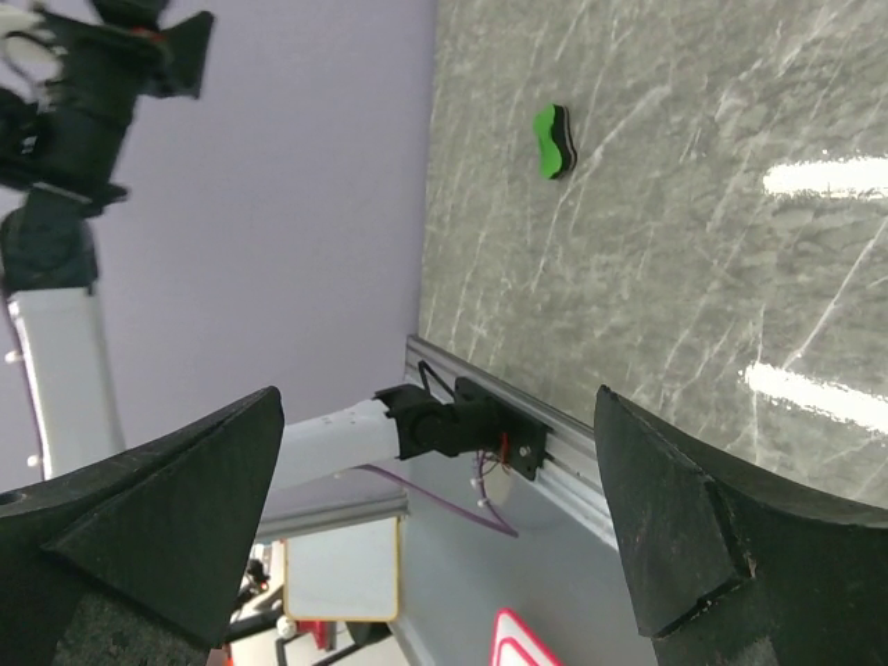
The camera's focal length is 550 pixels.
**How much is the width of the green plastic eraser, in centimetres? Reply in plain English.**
roughly 3.3 cm

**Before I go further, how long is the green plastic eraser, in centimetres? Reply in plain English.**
It measures roughly 7.5 cm.

